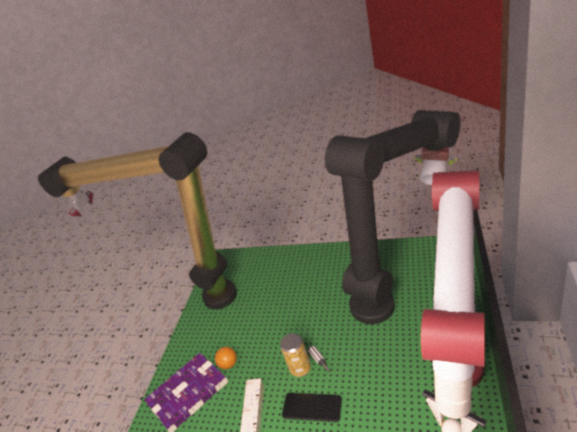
The distance of the book at [186, 391] from the can at [295, 355] is about 0.36 metres.
The scene depth at the can at [295, 355] is 1.30 metres.
The straight-line distance between the phone at [312, 407] and the spot at pixel [288, 402] is 0.07 metres.
